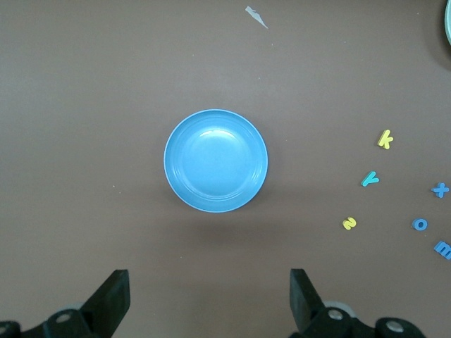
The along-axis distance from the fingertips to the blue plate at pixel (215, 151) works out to 38.0 cm.
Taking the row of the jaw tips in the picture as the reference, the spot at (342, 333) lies below it.
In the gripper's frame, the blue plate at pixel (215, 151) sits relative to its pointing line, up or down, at 6.9 cm up.
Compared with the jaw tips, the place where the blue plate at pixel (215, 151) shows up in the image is higher.
